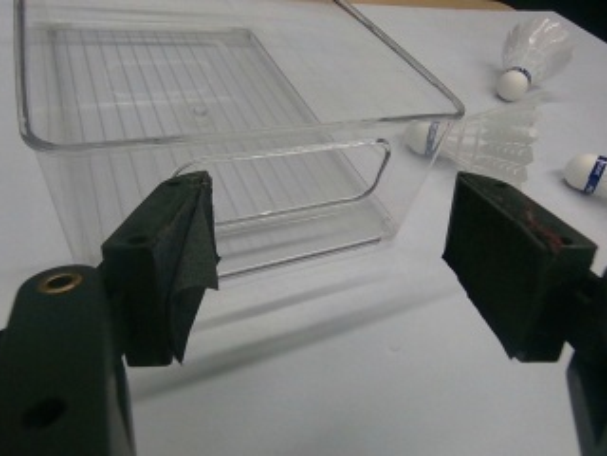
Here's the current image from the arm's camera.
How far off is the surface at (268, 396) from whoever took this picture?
Close to 0.149 m.

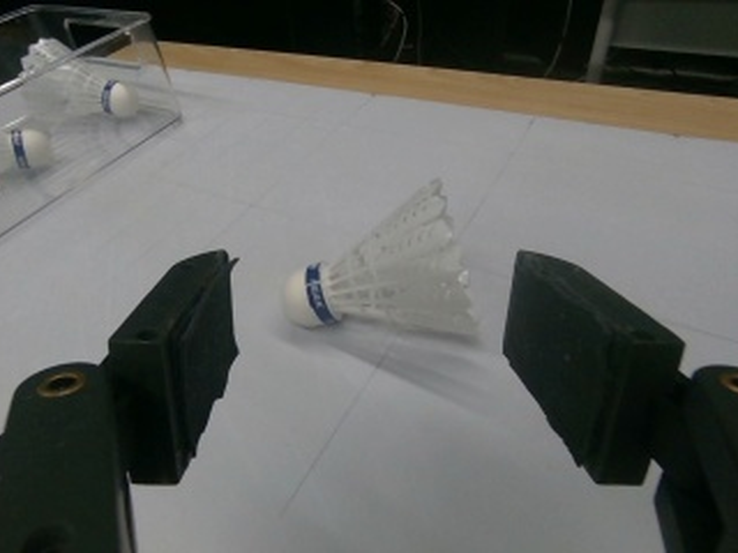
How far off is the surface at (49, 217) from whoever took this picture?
Close to 0.298 m.

